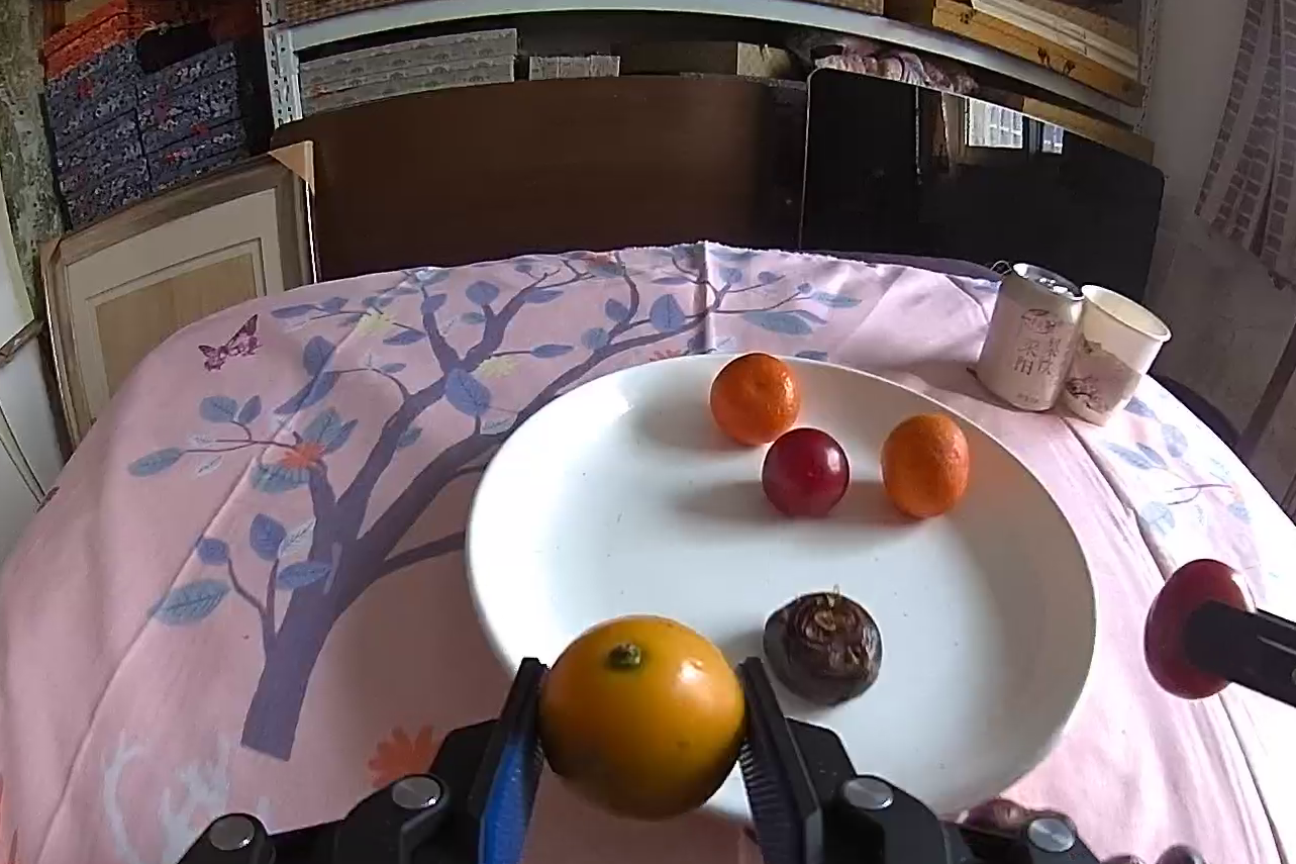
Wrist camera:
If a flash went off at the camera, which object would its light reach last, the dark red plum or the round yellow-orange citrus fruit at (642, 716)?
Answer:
the dark red plum
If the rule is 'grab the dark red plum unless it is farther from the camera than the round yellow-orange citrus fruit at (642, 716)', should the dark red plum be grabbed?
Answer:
no
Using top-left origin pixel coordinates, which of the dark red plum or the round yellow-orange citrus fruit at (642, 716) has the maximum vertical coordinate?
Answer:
the round yellow-orange citrus fruit
